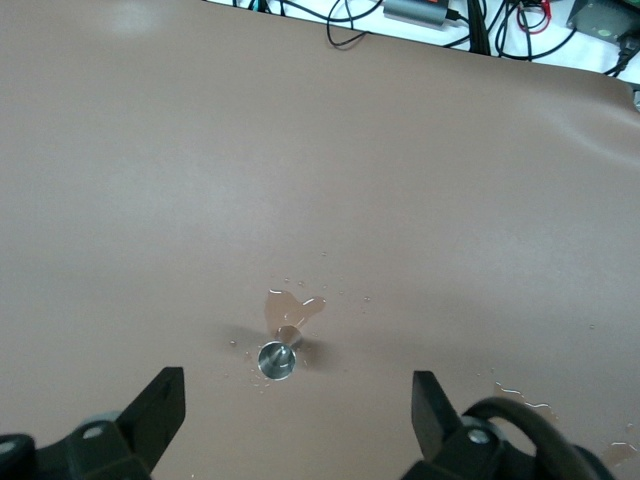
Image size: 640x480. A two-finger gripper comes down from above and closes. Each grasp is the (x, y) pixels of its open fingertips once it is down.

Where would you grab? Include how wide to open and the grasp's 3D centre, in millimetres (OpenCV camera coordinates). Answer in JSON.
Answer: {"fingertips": [[256, 343], [302, 366]], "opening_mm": 68, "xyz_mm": [-58, 146, 512]}

